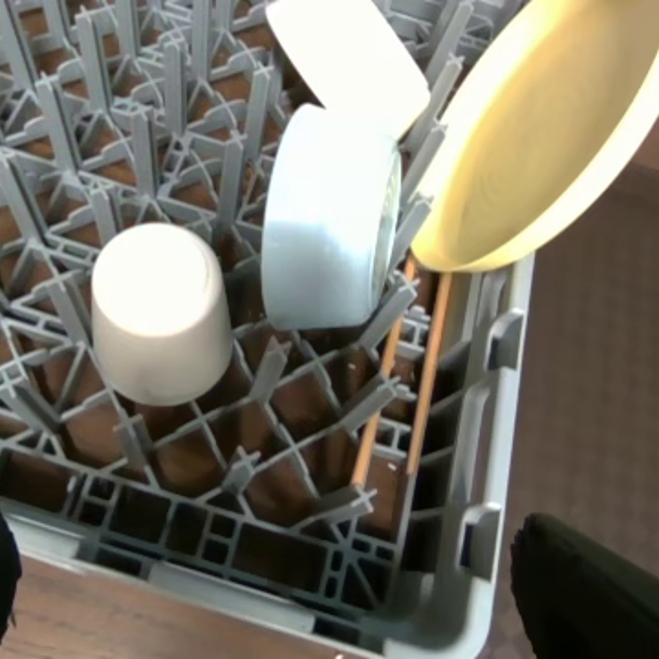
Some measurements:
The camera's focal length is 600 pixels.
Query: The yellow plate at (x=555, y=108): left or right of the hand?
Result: Should be right.
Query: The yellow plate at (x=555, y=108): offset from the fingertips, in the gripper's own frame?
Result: Move 6.4 inches to the right, 1.5 inches up and 11.0 inches forward.
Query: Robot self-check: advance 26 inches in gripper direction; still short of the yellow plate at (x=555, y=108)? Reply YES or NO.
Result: NO
